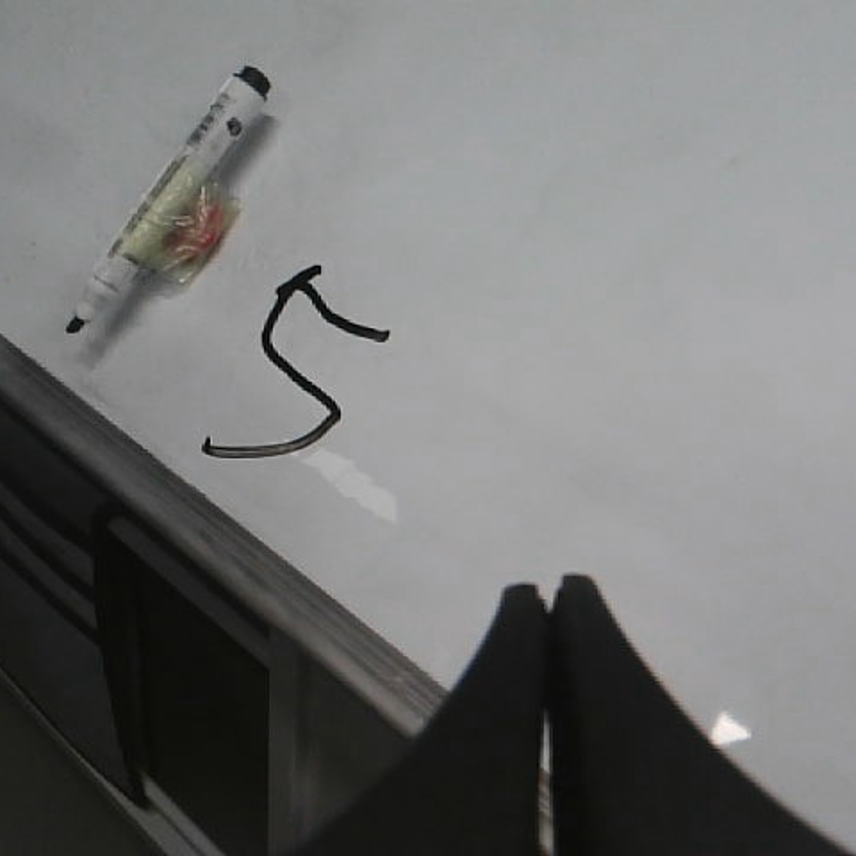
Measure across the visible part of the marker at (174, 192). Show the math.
True size ≈ 13.4 cm
Endpoints: (79, 329), (259, 72)
Apparent size = sqrt((259 - 79)^2 + (329 - 72)^2) = 314 px
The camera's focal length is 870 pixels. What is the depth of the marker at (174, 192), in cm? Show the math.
Depth = focal length * true size / apparent size = 870 * 13.4 / 314 = 37.1 cm
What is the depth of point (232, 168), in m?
0.384
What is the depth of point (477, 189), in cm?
34.2
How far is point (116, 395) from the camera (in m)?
0.366
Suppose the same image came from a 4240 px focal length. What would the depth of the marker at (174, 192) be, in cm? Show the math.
Depth = focal length * true size / apparent size = 4240 * 13.4 / 314 = 180.9 cm
